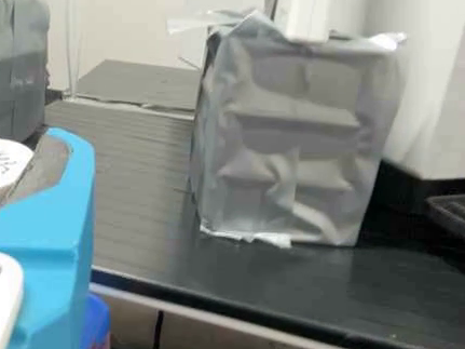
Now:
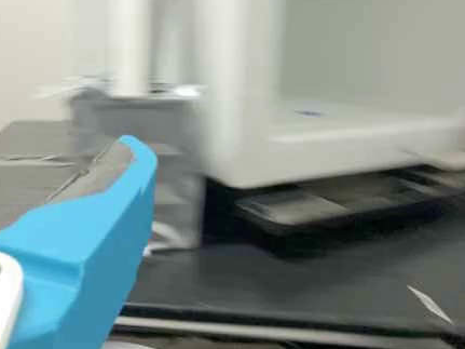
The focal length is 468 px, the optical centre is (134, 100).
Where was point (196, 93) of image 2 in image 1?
[395, 45]
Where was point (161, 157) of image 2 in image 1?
[331, 126]
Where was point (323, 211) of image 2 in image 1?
out of view
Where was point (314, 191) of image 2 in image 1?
out of view
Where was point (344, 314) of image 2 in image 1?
out of view
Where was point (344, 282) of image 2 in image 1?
out of view
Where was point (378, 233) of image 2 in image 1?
out of view
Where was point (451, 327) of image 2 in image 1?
out of view
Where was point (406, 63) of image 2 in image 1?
out of view
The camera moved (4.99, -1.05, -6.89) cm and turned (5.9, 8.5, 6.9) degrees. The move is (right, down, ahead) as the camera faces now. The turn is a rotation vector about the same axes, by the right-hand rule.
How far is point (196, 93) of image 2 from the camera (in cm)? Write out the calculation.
Match in image 1: (395, 45)
Lens distortion: small
Without the rotation = (395, 45) rotated by (-5.9, -8.5, -6.9) degrees = (304, 71)
Parallax in x = 304 − 196 = 108 px
Pixels from centre = 304 − 134 = 170 px
Depth = (focal length × move right − pixels from centre × move ahead) / parallax = (468 × 4.99 − 170 × (-6.89)) / 108 = (2335.32 − (-1171.3)) / 108 = 3506.62 / 108 = 32.5 cm
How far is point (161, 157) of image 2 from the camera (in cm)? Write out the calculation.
Match in image 1: (331, 126)
Lens distortion: small
Without the rotation = (331, 126) rotated by (-5.9, -8.5, -6.9) degrees = (259, 153)
Parallax in x = 259 − 161 = 98 px
Pixels from centre = 259 − 134 = 125 px
Depth = (focal length × move right − pixels from centre × move ahead) / parallax = (468 × 4.99 − 125 × (-6.89)) / 98 = (2335.32 − (-861.25)) / 98 = 3196.57 / 98 = 32.6 cm
